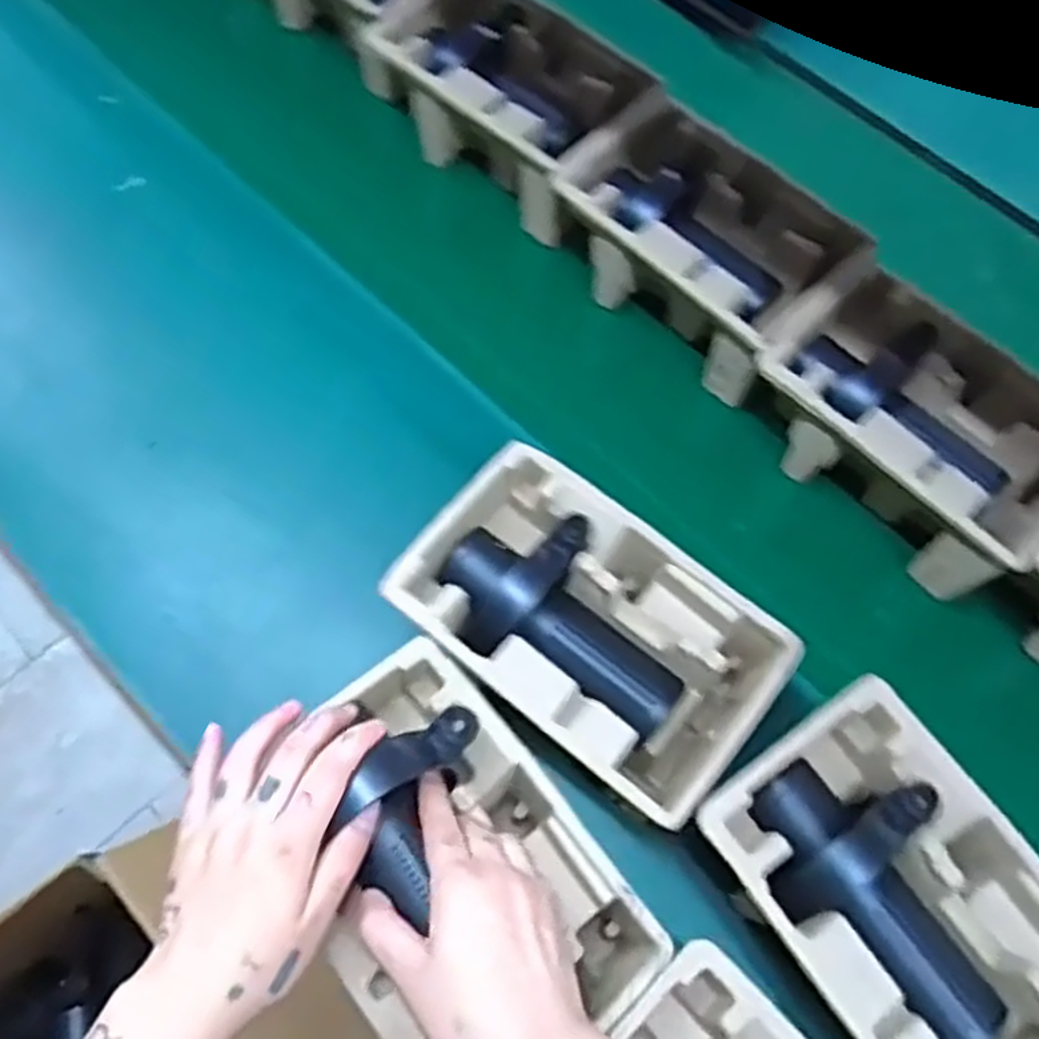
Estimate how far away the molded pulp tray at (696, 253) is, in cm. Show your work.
Edge pixels: (579, 155), (806, 336)
Actual size ≈ 23.7 cm
Size in the image = √((806 − 579)² + (336 − 155)²) = 290 px
Focal length ≈ 900 px
Depth = focal length × actual size ÷ size in the image = 900 × 23.7 ÷ 290 = 73.6 cm
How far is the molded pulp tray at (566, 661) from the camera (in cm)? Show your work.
Edge pixels: (438, 512), (744, 744)
Actual size ≈ 25.2 cm
Size in the image = √((744 − 438)² + (744 − 512)²) = 384 px
Depth = focal length × actual size ÷ size in the image = 900 × 25.2 ÷ 384 = 59.1 cm
